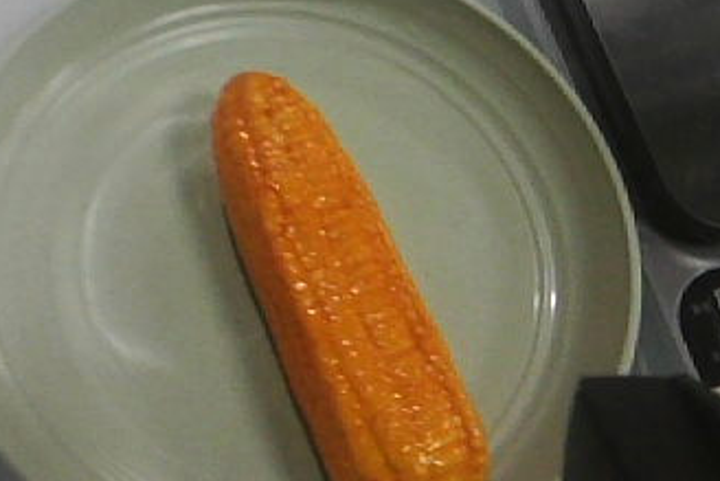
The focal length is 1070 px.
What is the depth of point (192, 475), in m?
0.285
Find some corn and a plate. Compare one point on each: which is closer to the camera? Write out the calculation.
Corn: pixel (391, 420), depth ~ 25.9 cm
Plate: pixel (108, 350), depth ~ 29.9 cm
Compare the depths: 25.9 < 29.9
Closer to the camera: corn
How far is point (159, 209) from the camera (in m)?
0.321
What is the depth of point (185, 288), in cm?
31.1
